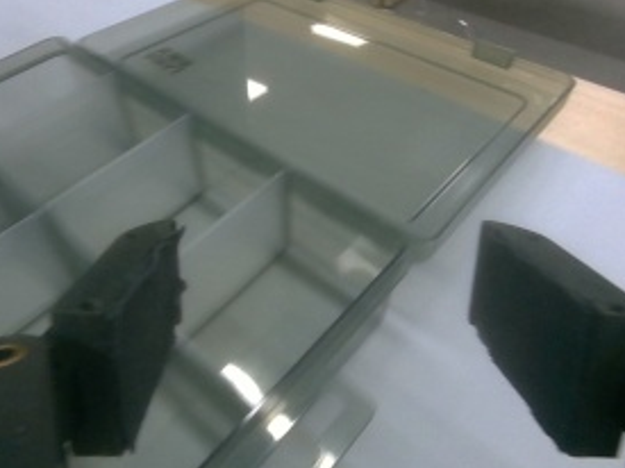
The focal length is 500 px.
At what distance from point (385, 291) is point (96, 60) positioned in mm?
159

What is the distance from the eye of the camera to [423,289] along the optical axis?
0.618 ft

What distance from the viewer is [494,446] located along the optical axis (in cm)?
15.4

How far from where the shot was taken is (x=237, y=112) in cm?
25.3

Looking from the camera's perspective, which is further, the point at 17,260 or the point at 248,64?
the point at 248,64

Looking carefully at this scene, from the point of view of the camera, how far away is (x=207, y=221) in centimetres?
20.4

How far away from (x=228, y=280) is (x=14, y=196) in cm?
9.9

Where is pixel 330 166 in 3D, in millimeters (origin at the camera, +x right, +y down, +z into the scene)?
(8, -31, 228)

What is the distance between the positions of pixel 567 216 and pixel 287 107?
14.0cm

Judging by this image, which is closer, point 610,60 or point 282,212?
point 282,212

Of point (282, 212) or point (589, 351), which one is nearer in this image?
point (589, 351)

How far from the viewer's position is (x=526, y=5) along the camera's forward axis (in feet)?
5.604

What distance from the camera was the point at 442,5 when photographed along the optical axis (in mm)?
1692

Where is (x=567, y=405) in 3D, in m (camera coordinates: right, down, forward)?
(0.036, 0.025, 0.074)

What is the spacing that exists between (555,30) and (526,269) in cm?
181.2

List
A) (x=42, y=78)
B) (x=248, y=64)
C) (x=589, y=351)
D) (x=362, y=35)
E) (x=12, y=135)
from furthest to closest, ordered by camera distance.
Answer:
(x=362, y=35), (x=248, y=64), (x=42, y=78), (x=12, y=135), (x=589, y=351)

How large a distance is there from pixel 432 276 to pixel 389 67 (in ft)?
0.565

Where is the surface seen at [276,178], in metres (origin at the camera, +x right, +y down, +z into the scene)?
(-0.012, -0.018, 0.162)

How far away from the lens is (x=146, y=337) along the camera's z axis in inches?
2.90

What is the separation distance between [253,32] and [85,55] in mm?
120

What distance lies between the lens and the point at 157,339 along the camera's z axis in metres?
0.078

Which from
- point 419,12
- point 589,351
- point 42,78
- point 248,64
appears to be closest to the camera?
point 589,351

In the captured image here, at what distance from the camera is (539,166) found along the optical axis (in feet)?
0.756
